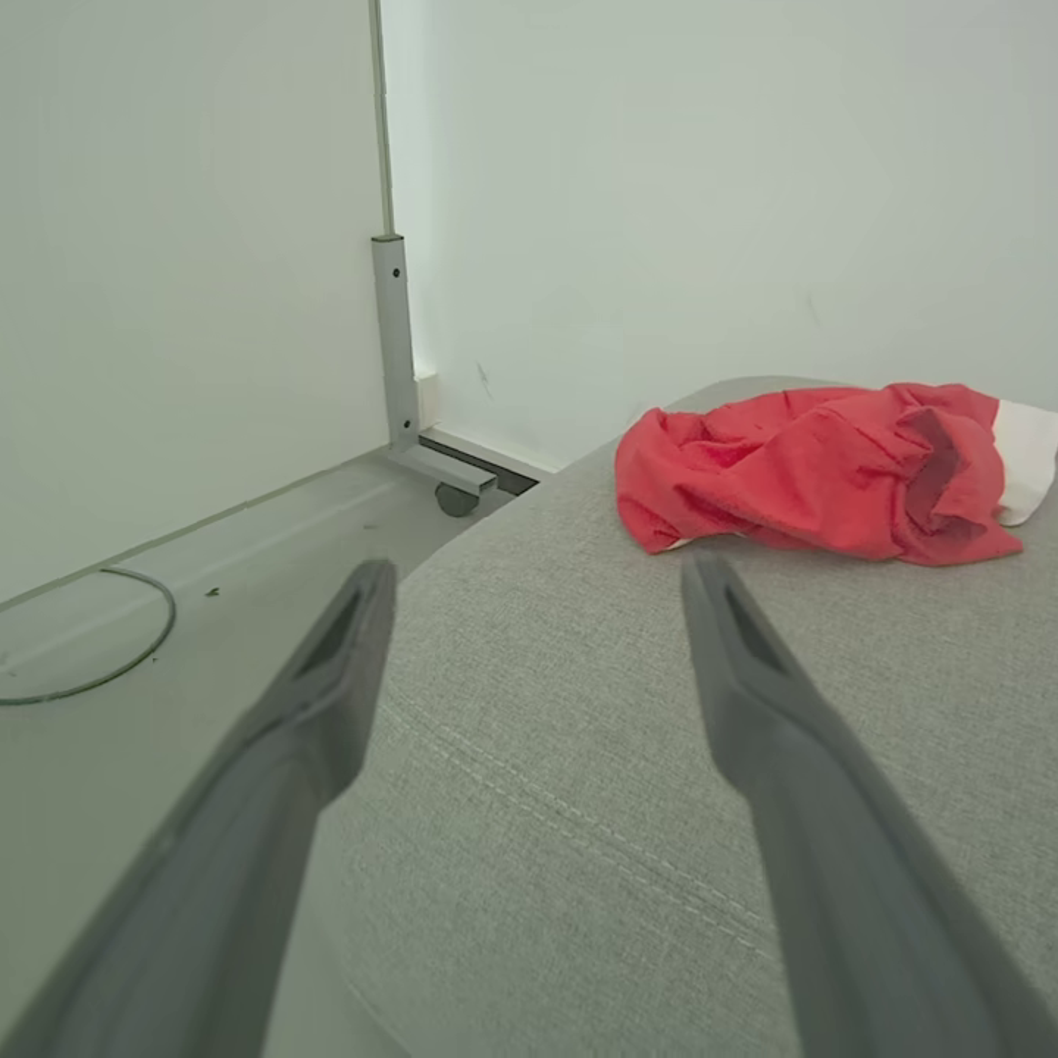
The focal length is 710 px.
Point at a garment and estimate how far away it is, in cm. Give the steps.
Position in the image: (816, 469)
Endpoints: (617, 486), (1004, 471)
Size in the image = √((1004 - 617)² + (486 - 471)²) = 387 px
Physical size ≈ 18.0 cm
Depth = focal length × physical size / size in the image = 710 × 18.0 / 387 = 33.0 cm
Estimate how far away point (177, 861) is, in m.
0.062
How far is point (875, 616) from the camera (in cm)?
31.7
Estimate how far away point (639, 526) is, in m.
0.366
